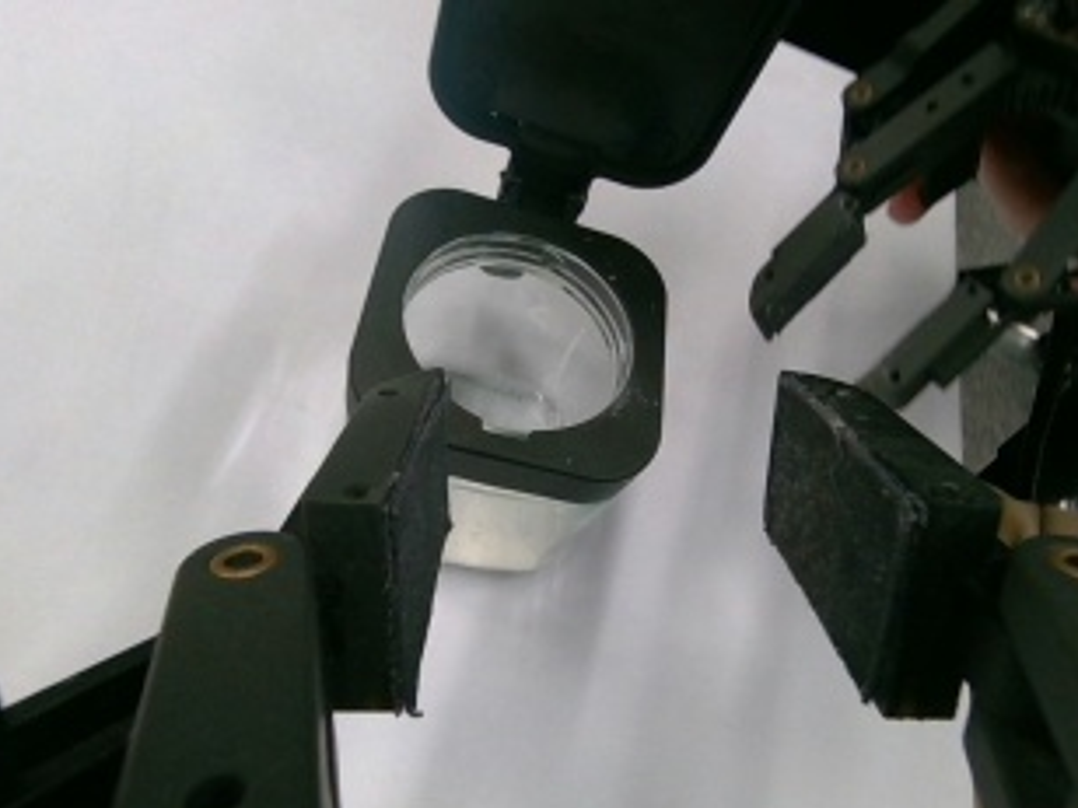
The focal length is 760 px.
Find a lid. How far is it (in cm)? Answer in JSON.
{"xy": [593, 82], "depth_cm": 17.5}
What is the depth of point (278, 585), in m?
0.07
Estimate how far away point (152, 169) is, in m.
0.27
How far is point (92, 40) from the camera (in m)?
0.29
